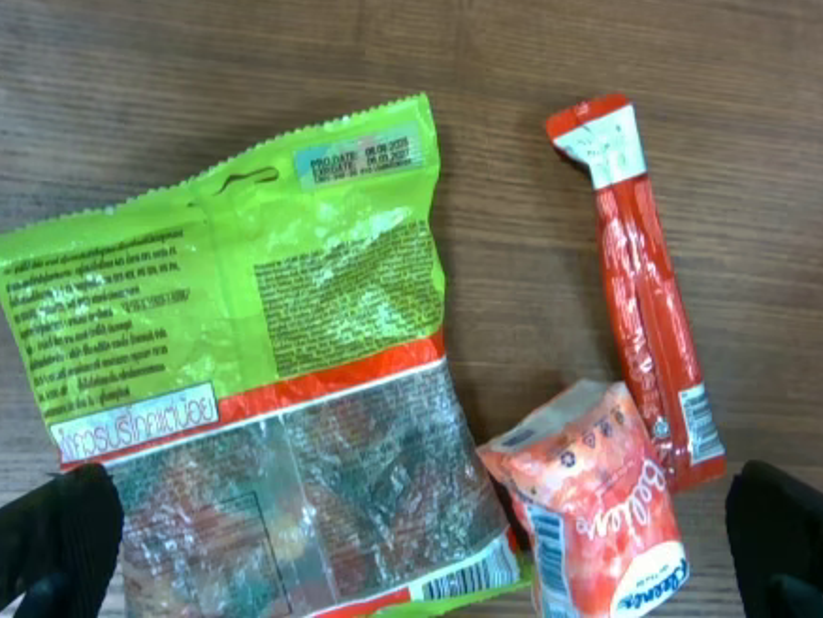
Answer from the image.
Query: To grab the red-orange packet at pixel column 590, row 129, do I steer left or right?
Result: Pretty sure it's right.
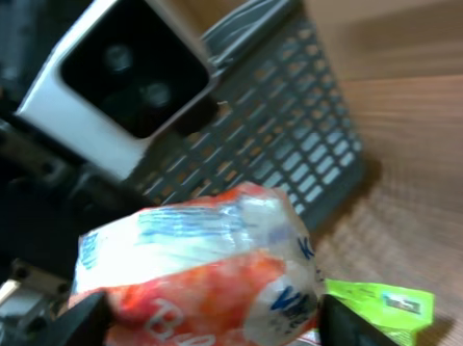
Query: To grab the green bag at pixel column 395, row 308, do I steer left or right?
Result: Pretty sure it's right.
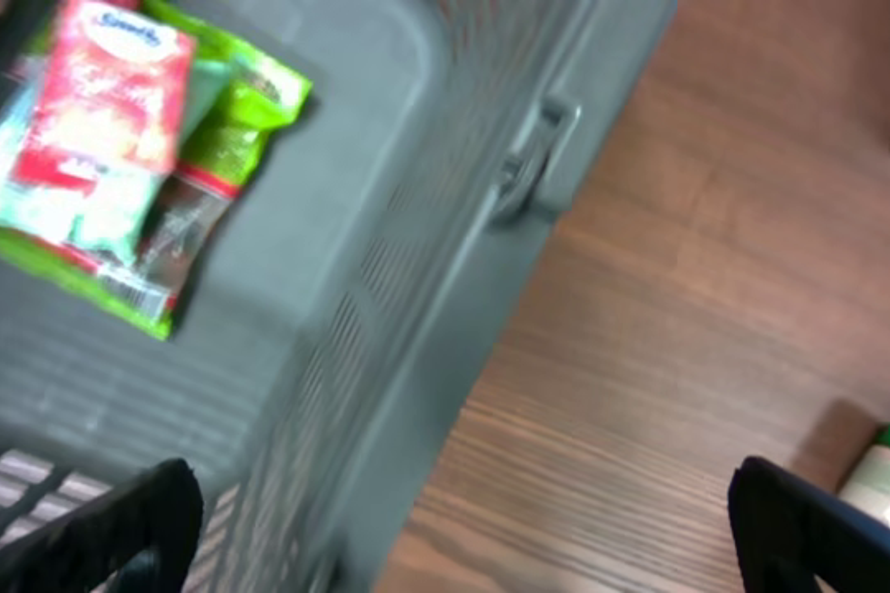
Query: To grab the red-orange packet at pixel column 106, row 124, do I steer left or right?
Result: Pretty sure it's left.
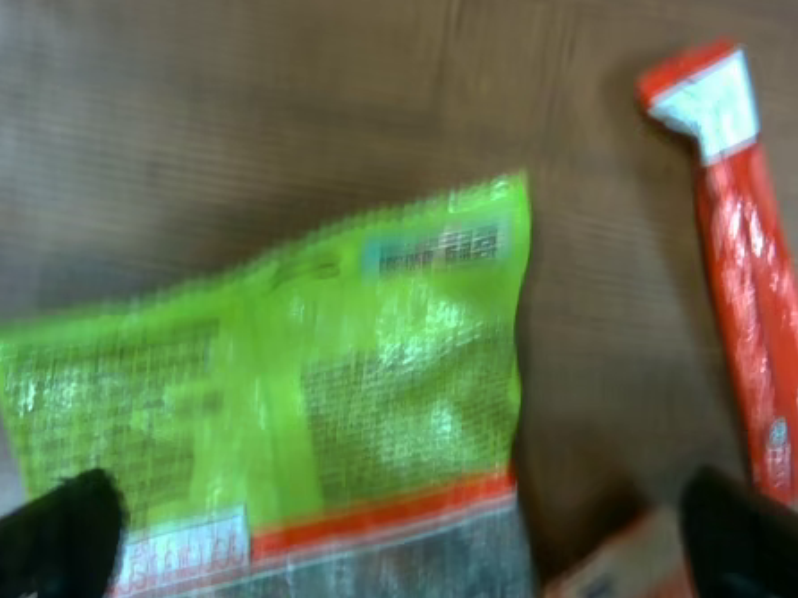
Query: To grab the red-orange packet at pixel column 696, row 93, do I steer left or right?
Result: Pretty sure it's right.
